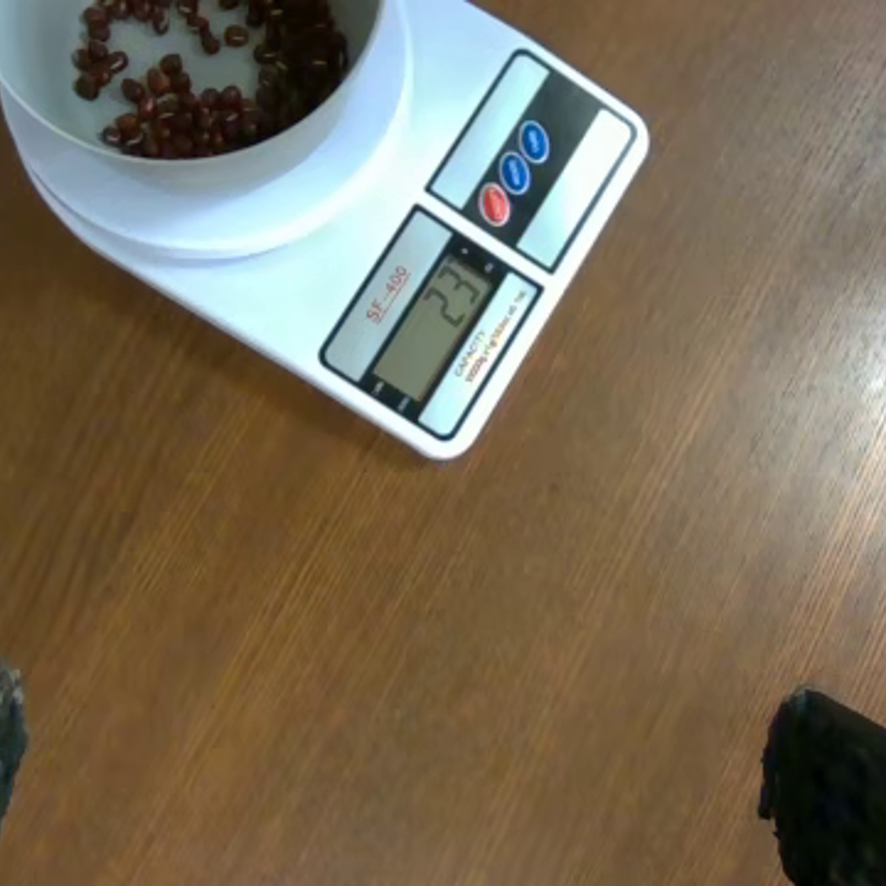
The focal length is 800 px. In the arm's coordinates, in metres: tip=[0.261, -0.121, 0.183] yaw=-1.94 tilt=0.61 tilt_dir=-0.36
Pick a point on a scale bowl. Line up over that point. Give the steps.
Scale bowl: at (30, 35)
Going straight down, the gripper lands at: (406, 621)
Gap right in the image ≈ -0.118 m
Gap up in the image ≈ 0.181 m
Image right, in the arm's axes = (cos(yaw), sin(yaw)) = (cos(-1.94), sin(-1.94)) = (-0.361, -0.933)
Image up, in the arm's axes = (-sin(yaw), cos(yaw)) = (0.933, -0.361)
Move = gap right × image right + gap up × image up = -0.118 × (-0.361, -0.933) + 0.181 × (0.933, -0.361) = (0.211, 0.045) m
Goal = tip + move = (0.261, -0.121) + (0.211, 0.045) = (0.472, -0.076) m
Length of the move = √(0.211² + 0.045²) = 0.216 m
Lined up before the move (within 0.02 m)? 0.216 ≥ 0.02, so no
